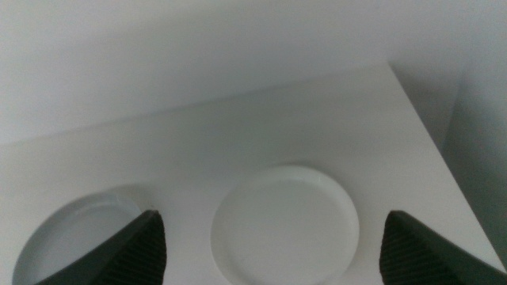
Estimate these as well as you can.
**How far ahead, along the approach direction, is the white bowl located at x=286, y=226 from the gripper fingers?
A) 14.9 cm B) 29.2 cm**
B

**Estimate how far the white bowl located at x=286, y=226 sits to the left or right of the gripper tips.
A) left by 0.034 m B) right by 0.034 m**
B

